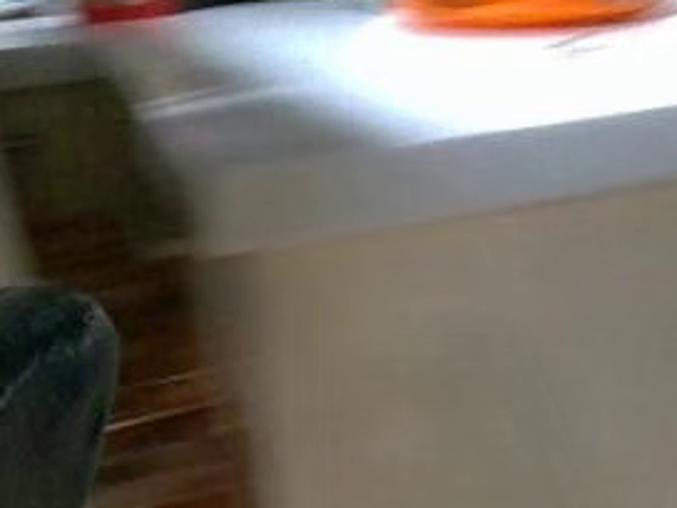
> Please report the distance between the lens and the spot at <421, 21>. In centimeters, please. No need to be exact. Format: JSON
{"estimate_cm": 76}
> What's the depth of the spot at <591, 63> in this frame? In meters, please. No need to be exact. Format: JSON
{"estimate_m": 0.55}
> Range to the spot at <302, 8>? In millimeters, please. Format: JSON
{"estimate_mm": 896}
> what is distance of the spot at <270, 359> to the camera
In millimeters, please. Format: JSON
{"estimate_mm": 435}
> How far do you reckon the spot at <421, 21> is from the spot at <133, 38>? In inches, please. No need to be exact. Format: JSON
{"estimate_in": 9}
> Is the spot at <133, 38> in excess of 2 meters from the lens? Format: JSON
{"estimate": false}
